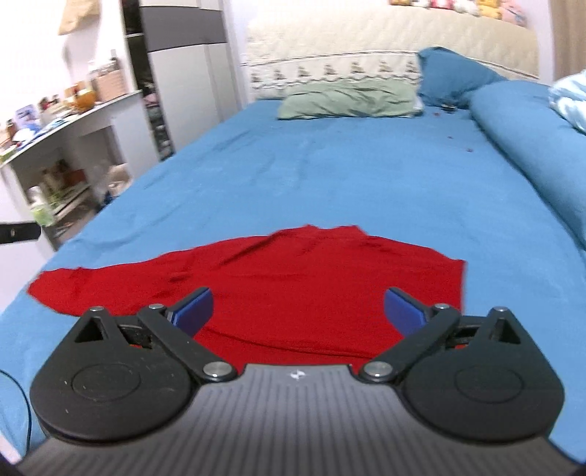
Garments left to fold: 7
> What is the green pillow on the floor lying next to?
The green pillow is on the bed, not on the floor.
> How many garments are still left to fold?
7 garments
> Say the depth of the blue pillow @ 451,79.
Somewhere near 103.4 centimeters.
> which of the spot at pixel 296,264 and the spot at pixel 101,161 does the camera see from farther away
The farther one is the spot at pixel 101,161.
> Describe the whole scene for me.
The camera looks over a bed in a bedroom, with a piece of cloth spread out on the bedding in front of a black gripper. Pillows rest toward the far end by a padded headboard, with some soft toys above it. To the left there is a cluttered shelf unit and a cabinet.
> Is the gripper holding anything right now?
No, nothing is held
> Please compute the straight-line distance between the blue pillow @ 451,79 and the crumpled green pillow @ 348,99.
~56.4 centimeters
